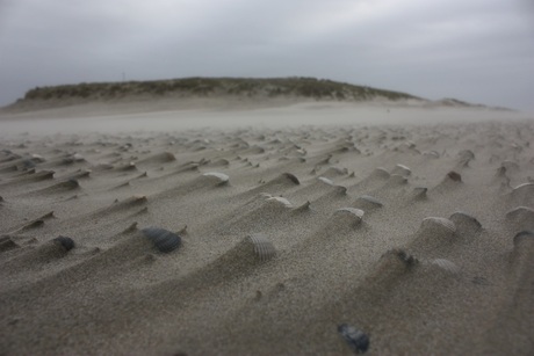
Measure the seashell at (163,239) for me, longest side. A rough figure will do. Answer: 4 centimetres
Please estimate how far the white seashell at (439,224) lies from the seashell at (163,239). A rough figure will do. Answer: 26 centimetres
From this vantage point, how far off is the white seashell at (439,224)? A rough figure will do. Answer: 50 centimetres
